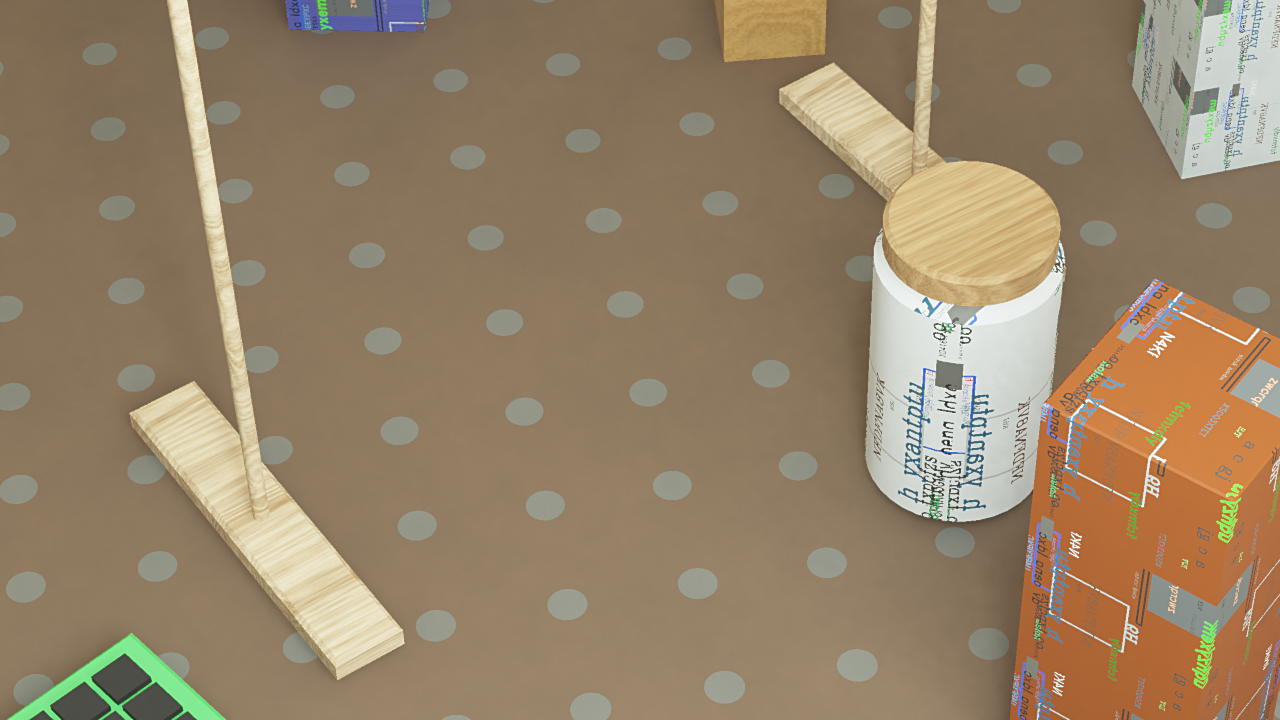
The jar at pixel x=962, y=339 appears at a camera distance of one hundred twenty centimetres.
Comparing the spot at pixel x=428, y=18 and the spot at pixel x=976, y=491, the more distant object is the spot at pixel x=428, y=18.
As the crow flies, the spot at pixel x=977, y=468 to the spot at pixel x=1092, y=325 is thirteen centimetres.
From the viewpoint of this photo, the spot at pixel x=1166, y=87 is one hundred forty-one centimetres away.
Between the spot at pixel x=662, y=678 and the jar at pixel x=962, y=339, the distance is seventeen centimetres.
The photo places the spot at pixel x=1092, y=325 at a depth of one hundred thirty-five centimetres.
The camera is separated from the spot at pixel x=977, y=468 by one hundred twenty-five centimetres.
